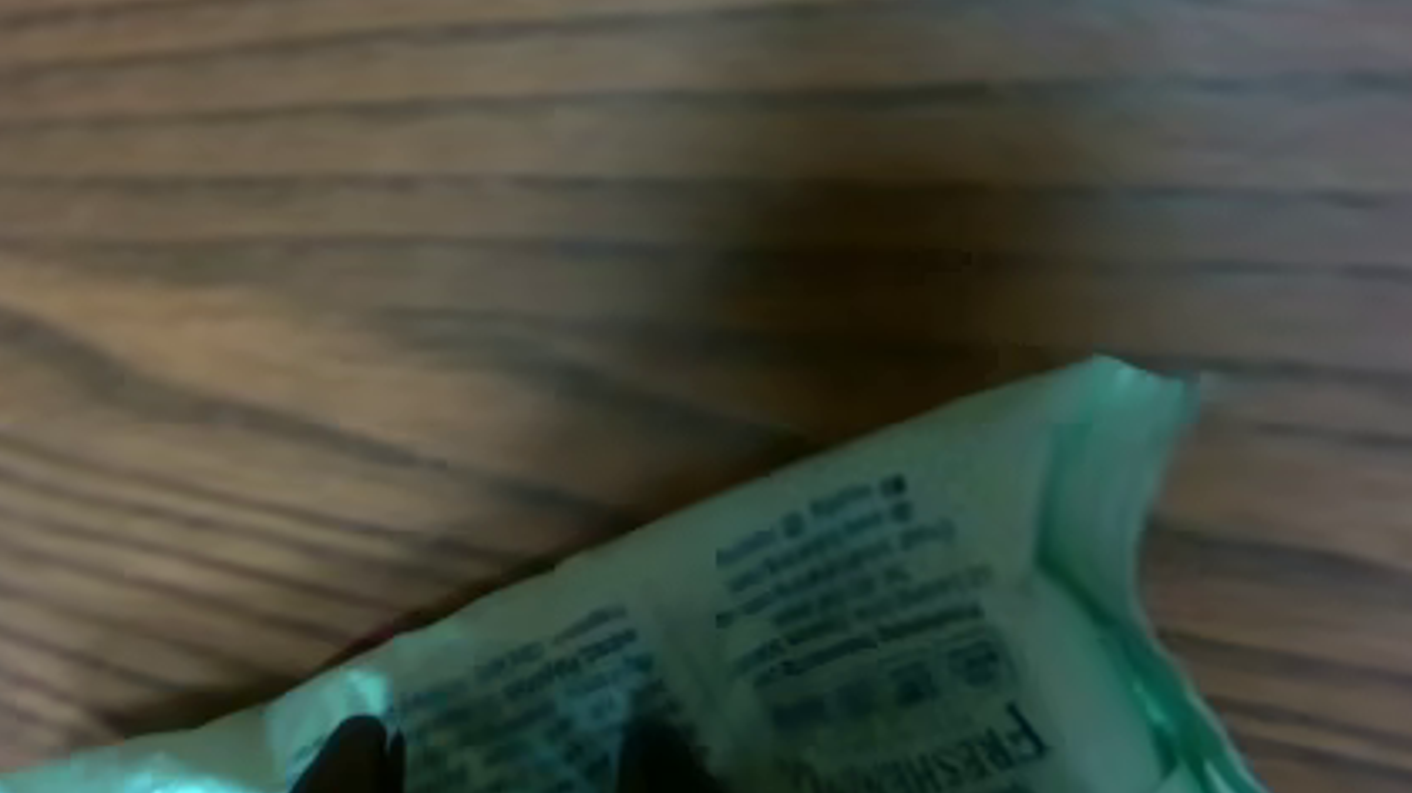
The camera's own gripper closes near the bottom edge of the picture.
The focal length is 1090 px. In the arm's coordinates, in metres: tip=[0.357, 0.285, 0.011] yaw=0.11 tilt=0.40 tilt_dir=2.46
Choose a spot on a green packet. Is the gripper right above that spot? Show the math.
Green packet: pixel (872, 619)
Where the gripper would land: (584, 710)
Error right in the picture ≈ 0.027 m
Error up in the picture ≈ 0.012 m
Picture right, in the arm's axes = (cos(yaw), sin(yaw)) = (cos(0.11), sin(0.11)) = (0.994, 0.110)
Picture up, in the arm's axes = (-sin(yaw), cos(yaw)) = (-0.110, 0.994)
Move = error right · picture right + error up · picture up = 0.027 · (0.994, 0.110) + 0.012 · (-0.110, 0.994) = (0.026, 0.015) m
New position = tip + move = (0.357, 0.285) + (0.026, 0.015) = (0.383, 0.300) m
Length of the move = √(0.026² + 0.015²) = 0.030 m
Lined up (within 0.02 m)? 0.030 ≥ 0.02, so no
